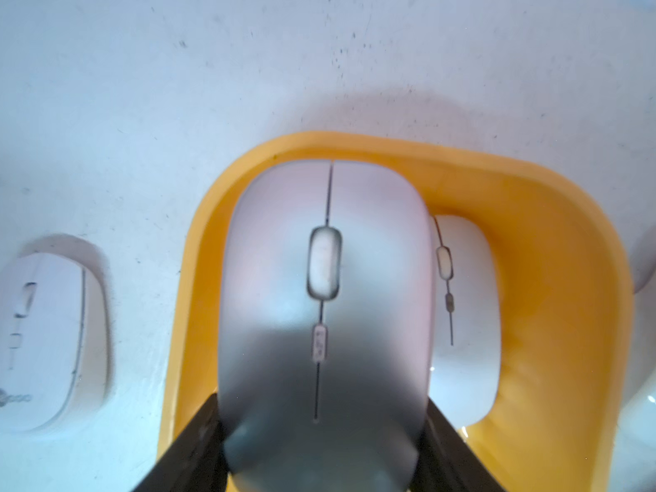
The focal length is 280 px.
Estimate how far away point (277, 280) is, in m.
0.08
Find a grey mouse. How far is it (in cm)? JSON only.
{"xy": [324, 361], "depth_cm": 7.6}
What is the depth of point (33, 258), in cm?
15.9
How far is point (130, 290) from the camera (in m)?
0.17
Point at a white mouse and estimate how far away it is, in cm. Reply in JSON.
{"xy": [43, 356], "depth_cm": 14.8}
